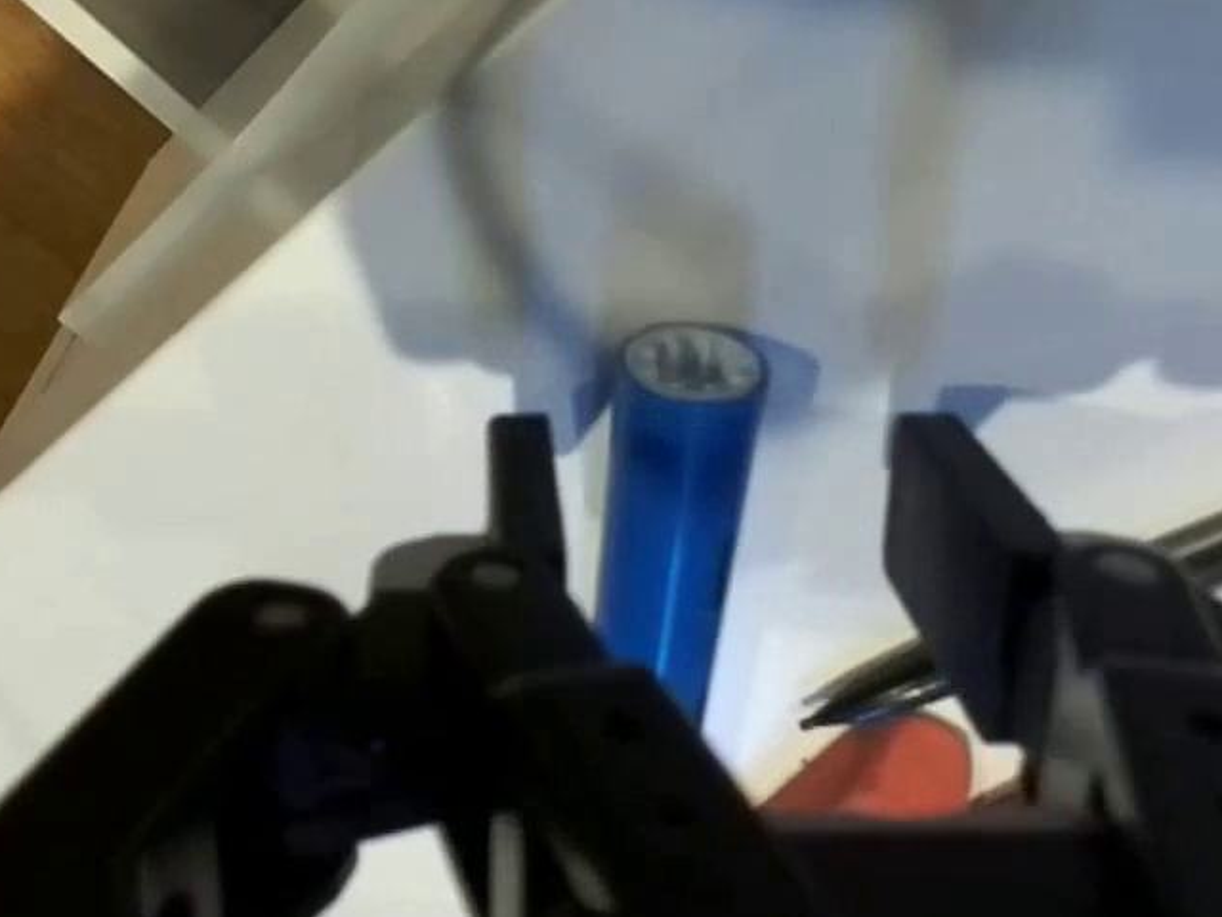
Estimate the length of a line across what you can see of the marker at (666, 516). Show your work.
Actual size ≈ 1.7 cm
Endpoints: (606, 505), (739, 531)
Size in pixels = √((739 - 606)² + (531 - 505)²) = 136 px
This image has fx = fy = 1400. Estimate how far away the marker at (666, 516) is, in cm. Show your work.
Distance from the camera = focal length · actual size / size in pixels = 1400 · 1.7 / 136 = 17.5 cm
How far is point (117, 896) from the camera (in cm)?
8.7
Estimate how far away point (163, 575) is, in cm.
20.1
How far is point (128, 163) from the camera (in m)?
0.985
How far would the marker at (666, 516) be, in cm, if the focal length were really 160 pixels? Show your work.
Distance from the camera = focal length · actual size / size in pixels = 160 · 1.7 / 136 = 2.0 cm
